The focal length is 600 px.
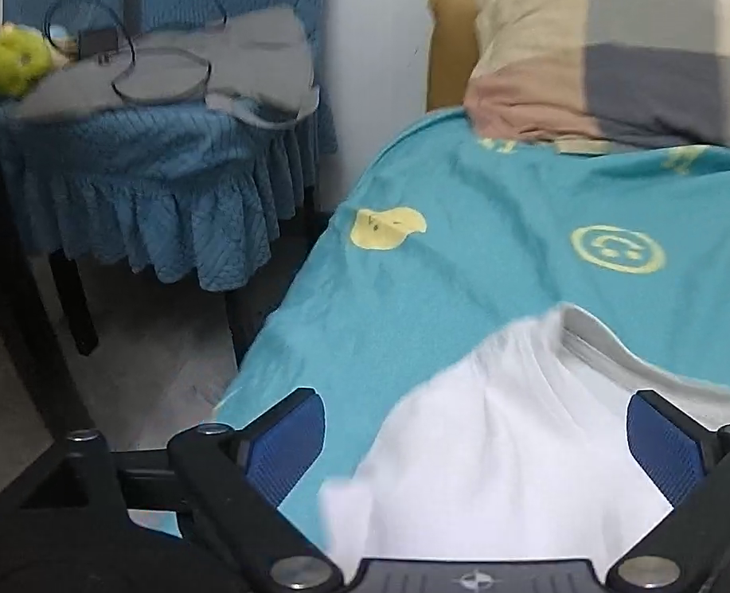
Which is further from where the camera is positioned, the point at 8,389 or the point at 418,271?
the point at 8,389

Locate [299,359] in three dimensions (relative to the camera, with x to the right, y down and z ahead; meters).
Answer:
(-0.039, 0.037, 0.353)

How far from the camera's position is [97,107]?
2.145 ft

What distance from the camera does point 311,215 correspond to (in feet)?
3.613

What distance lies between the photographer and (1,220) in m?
0.484

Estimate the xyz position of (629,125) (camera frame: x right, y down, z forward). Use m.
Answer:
(0.273, -0.179, 0.560)

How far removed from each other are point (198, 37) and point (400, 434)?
2.600 feet

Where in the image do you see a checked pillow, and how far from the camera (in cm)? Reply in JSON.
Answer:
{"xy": [695, 53], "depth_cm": 56.3}

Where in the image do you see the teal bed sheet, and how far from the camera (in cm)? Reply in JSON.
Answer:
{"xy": [552, 212], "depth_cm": 45.5}

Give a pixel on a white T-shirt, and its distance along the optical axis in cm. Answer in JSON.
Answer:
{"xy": [520, 459], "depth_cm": 23.7}

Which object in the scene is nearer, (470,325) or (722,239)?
(470,325)

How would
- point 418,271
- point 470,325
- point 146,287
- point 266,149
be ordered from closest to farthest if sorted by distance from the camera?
point 470,325
point 418,271
point 266,149
point 146,287

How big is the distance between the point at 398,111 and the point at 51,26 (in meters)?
0.647

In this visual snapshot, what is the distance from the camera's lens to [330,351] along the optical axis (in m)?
0.353

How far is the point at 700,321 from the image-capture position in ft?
1.135

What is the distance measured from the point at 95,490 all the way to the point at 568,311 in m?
0.240

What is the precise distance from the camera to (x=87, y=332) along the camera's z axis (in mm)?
940

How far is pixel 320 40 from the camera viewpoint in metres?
0.935

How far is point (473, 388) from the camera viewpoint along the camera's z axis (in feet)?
0.899

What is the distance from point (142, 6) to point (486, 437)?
974 mm
